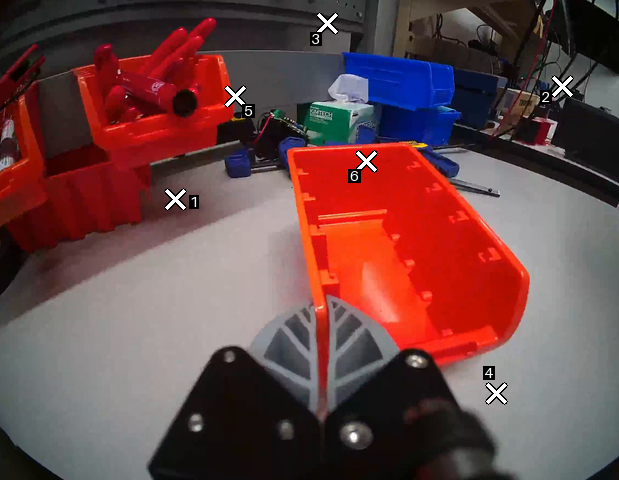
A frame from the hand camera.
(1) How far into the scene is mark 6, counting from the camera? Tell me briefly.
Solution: About 230 millimetres.
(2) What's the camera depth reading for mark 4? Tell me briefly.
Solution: Somewhere near 137 millimetres.
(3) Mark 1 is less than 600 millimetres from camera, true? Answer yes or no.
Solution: Yes.
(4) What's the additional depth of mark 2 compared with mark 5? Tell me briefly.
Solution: by 936 millimetres
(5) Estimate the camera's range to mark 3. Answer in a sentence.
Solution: It's 428 millimetres away.
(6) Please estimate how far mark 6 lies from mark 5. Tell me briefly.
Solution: Roughly 236 millimetres.
